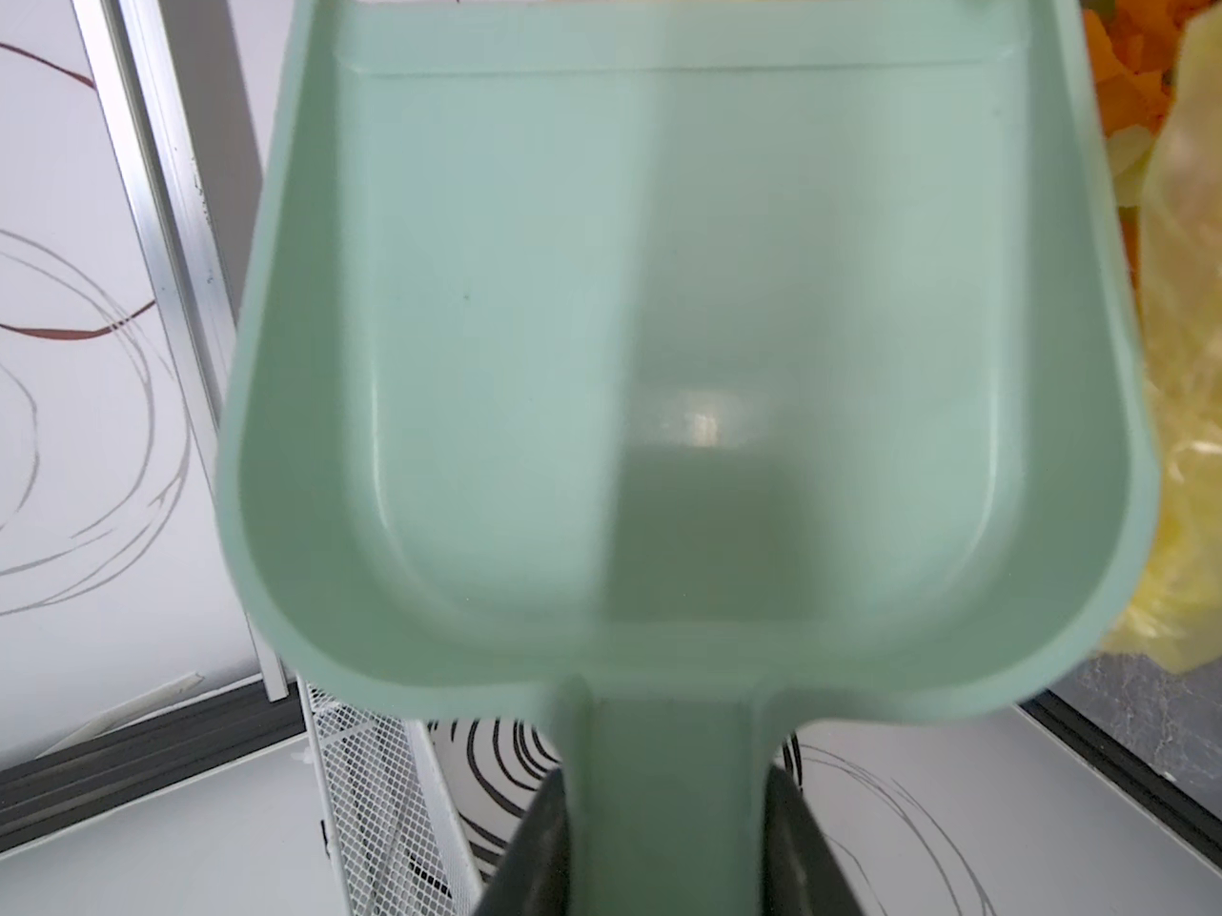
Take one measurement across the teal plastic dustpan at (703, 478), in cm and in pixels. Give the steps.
Physical size: about 13.7 cm
Edge pixels: (217, 489), (1155, 468)
Size in pixels = sqrt((1155 - 217)^2 + (489 - 468)^2) = 938 px
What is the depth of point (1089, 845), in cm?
39.8
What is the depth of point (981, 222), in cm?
12.5
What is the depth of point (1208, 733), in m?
0.341
